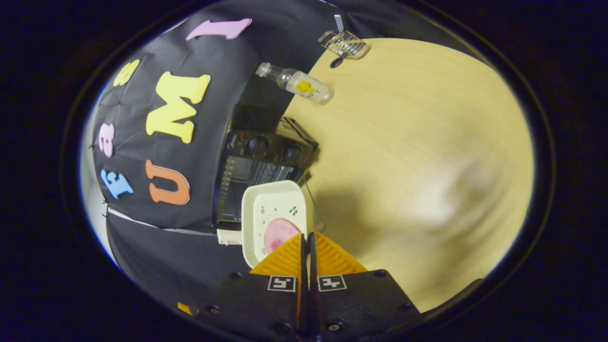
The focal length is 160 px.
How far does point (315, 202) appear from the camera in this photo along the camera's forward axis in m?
0.33

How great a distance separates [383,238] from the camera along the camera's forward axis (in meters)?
0.19

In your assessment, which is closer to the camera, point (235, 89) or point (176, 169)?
point (235, 89)

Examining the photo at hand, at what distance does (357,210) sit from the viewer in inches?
9.50

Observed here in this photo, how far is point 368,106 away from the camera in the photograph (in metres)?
0.24

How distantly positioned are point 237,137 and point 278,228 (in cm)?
17.6

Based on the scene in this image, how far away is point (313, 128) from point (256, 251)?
338 millimetres

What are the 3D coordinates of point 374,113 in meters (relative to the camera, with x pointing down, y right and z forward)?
(-0.127, 0.127, 0.233)

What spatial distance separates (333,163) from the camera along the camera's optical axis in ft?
1.00

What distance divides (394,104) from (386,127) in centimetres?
5.2

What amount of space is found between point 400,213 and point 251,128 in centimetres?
28.2

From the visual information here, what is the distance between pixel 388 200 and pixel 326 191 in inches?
5.46

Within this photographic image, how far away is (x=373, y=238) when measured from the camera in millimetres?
205

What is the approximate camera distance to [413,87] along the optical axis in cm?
16.1

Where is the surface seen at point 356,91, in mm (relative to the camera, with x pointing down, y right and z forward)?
(-204, 112, 269)

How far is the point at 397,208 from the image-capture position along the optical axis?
184 millimetres

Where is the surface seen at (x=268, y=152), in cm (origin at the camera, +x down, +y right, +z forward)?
(-4.8, -6.7, 27.5)

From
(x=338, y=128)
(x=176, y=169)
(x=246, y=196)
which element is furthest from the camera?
(x=176, y=169)

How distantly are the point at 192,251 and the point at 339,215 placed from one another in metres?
1.04

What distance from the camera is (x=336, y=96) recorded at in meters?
0.32

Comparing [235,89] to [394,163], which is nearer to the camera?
[394,163]

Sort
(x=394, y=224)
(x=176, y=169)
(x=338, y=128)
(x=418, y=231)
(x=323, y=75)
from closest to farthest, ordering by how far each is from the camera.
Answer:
(x=418, y=231)
(x=394, y=224)
(x=338, y=128)
(x=323, y=75)
(x=176, y=169)

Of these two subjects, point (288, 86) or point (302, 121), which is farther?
point (302, 121)
